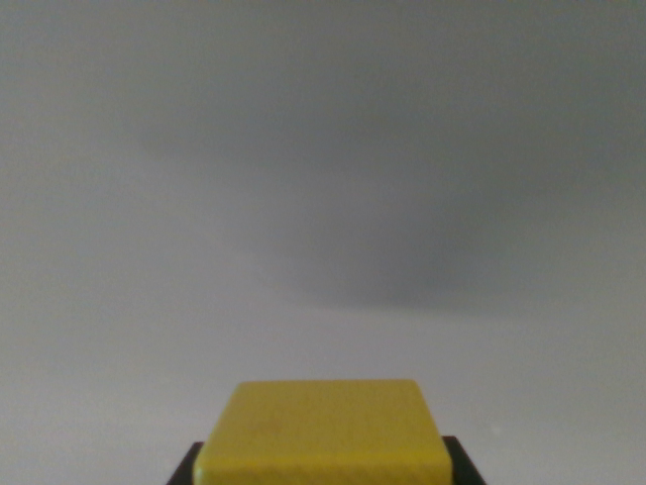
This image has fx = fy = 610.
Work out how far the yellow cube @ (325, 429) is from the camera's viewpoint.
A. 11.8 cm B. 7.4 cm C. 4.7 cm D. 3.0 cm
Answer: A
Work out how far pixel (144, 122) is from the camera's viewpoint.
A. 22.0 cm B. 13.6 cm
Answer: A
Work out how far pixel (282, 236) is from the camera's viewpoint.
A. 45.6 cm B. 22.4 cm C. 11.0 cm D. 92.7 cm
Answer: B
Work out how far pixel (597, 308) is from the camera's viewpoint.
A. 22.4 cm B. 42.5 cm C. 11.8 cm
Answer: A
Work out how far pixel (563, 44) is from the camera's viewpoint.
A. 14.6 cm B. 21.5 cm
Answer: B
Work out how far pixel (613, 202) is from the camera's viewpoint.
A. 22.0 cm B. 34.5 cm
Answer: A
